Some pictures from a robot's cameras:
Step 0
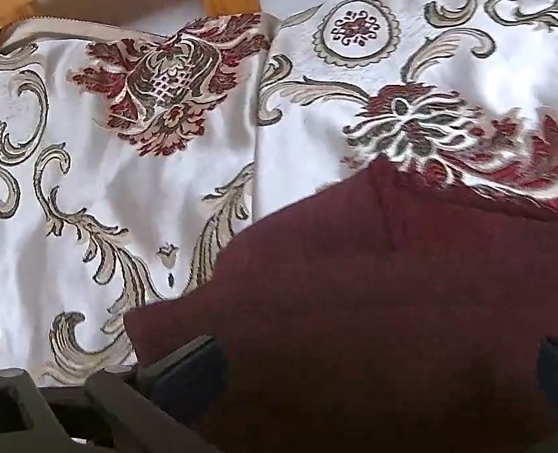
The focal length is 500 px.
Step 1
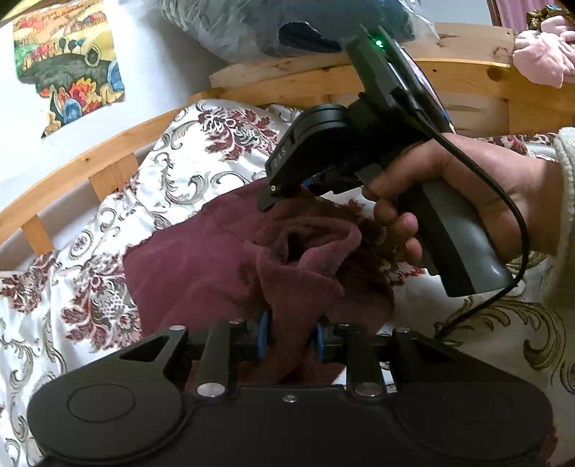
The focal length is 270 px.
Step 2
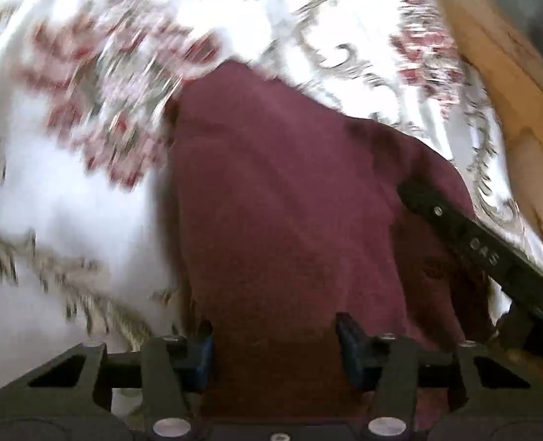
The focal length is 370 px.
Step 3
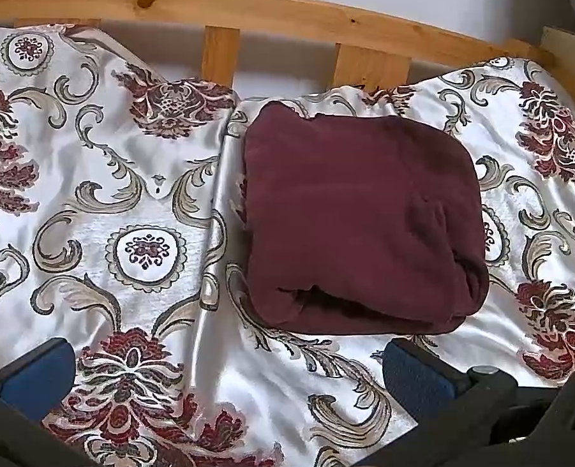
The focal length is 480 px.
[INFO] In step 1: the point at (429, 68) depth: 0.299 m
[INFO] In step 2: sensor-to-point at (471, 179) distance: 0.395 m
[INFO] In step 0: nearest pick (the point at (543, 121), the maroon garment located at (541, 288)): The maroon garment located at (541, 288)
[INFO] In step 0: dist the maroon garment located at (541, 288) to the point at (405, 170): 0.089 m
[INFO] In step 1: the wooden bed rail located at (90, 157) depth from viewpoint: 0.414 m
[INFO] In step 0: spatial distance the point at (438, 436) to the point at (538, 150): 0.146 m
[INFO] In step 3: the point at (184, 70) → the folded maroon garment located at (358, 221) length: 0.377 m
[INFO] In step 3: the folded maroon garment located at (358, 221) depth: 0.370 m
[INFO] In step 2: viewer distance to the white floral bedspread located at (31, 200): 0.168 m
